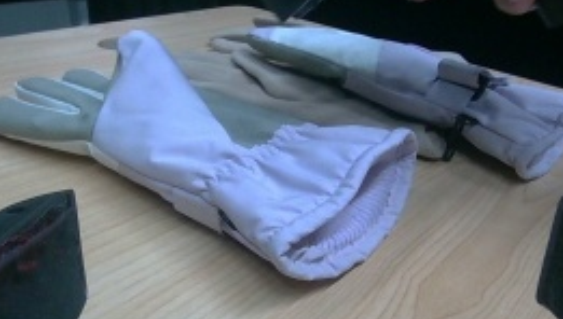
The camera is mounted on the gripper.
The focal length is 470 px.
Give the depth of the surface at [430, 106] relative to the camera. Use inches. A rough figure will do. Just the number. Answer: 12
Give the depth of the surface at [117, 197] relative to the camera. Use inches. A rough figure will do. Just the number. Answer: 9
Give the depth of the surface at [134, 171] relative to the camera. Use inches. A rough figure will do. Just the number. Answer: 9
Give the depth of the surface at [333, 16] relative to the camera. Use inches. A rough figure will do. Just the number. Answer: 28
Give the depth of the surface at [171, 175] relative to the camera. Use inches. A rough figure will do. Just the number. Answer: 8
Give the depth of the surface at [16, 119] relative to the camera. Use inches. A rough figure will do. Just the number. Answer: 10
